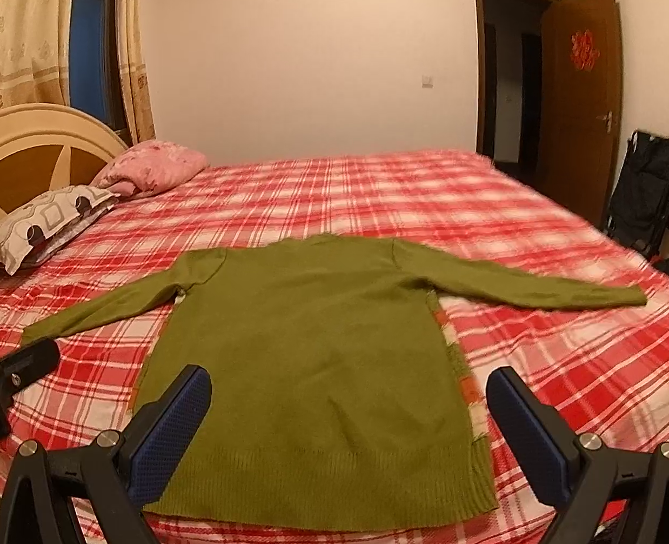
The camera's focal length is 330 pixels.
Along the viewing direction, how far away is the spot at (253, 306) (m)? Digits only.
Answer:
0.481
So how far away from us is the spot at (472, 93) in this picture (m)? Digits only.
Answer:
2.127
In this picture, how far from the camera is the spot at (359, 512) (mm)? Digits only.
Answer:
226
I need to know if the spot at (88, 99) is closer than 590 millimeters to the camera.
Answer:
nope
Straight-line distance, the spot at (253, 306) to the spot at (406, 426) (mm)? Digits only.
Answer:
285
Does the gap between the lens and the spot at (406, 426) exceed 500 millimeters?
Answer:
nope
